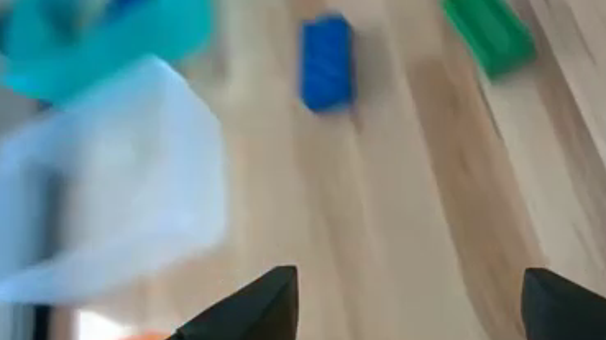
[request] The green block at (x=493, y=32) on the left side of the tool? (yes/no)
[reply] No.
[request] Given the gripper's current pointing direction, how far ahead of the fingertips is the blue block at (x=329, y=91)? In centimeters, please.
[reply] 25.1 cm from the fingertips.
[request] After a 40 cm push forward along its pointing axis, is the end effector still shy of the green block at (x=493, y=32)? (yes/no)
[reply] No.
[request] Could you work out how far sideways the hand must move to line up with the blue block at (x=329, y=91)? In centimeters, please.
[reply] 3.9 cm to the left or so.
